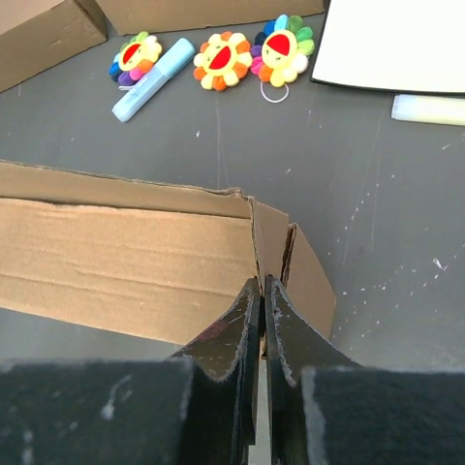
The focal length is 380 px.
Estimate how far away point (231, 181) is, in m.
0.385
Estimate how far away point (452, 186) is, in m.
0.327
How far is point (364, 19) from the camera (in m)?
0.369
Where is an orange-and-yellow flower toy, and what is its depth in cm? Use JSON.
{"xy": [223, 62], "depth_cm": 40.0}
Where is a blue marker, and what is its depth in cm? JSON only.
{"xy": [180, 53], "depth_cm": 42.1}
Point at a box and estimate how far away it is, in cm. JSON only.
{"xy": [141, 259], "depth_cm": 18.5}
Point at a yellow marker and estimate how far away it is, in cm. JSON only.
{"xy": [460, 111], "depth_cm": 32.7}
